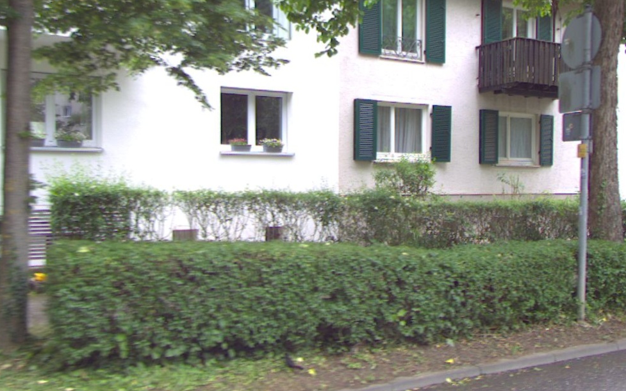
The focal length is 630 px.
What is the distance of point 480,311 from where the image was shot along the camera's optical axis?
255 inches

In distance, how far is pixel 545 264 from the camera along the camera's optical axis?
6921 mm

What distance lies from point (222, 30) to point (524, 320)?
4313 millimetres

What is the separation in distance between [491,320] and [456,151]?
404 inches

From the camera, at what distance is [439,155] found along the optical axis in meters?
15.9

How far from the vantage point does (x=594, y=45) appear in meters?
8.36

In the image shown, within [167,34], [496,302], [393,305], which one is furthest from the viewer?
[496,302]

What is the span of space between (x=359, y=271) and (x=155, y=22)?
265 cm

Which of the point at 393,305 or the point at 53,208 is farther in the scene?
the point at 53,208

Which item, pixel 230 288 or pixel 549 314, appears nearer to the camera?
pixel 230 288

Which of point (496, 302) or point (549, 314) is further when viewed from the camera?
point (549, 314)

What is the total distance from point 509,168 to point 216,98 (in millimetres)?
8945

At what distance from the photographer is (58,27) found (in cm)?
588

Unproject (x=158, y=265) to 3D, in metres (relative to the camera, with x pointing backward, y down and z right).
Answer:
(-4.53, 0.49, -1.13)

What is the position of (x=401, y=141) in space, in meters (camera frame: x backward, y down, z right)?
(-16.03, -1.29, 2.18)

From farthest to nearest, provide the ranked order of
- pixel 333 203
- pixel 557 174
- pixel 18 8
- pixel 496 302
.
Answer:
pixel 557 174 > pixel 333 203 > pixel 496 302 > pixel 18 8

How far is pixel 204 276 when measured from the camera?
188 inches

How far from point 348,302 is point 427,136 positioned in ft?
35.8

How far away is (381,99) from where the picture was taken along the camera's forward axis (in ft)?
50.0

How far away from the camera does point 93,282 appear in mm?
4238

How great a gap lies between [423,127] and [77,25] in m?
11.5

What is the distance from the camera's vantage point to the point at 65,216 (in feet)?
27.1

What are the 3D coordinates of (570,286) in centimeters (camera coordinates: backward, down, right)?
(-750, 101, 294)
